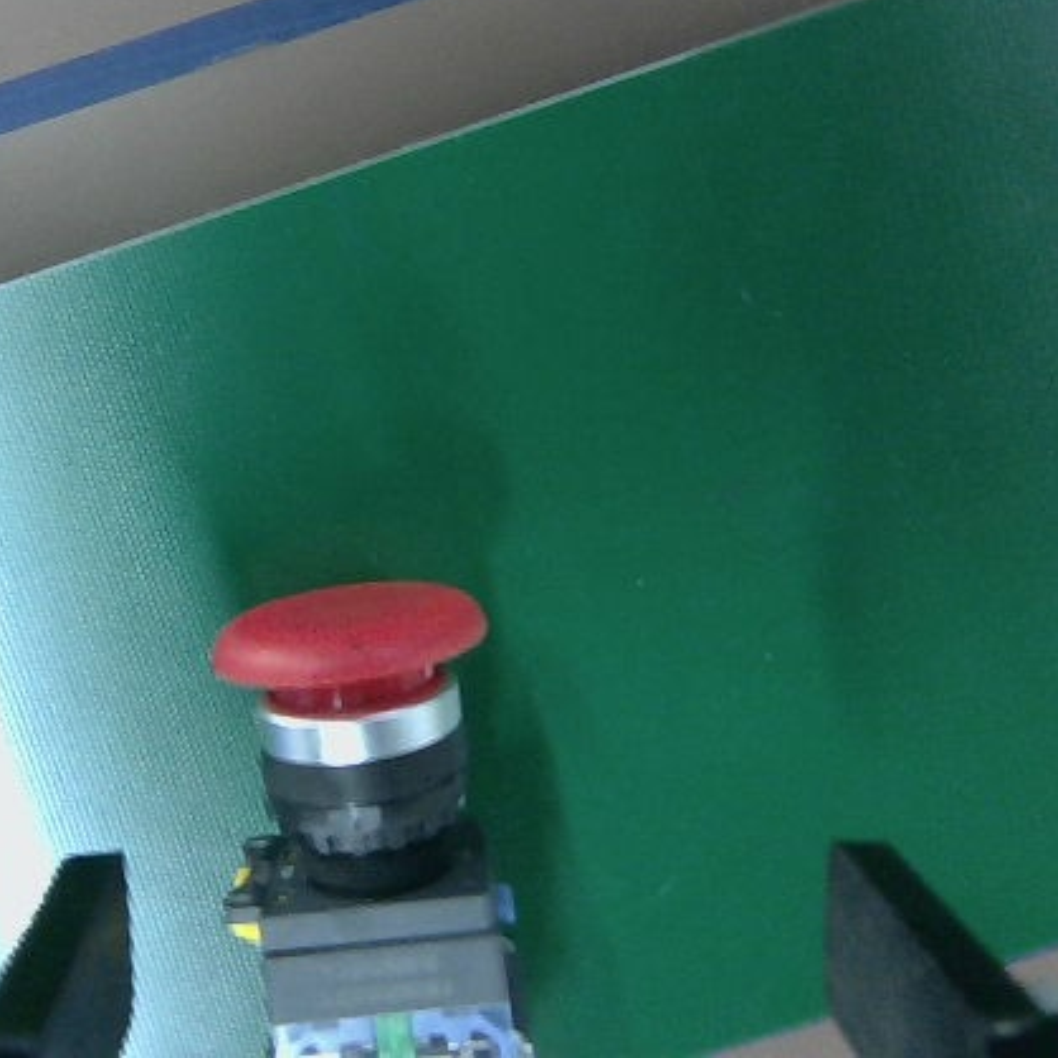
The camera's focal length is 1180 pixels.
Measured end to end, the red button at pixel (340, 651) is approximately 39 millimeters.
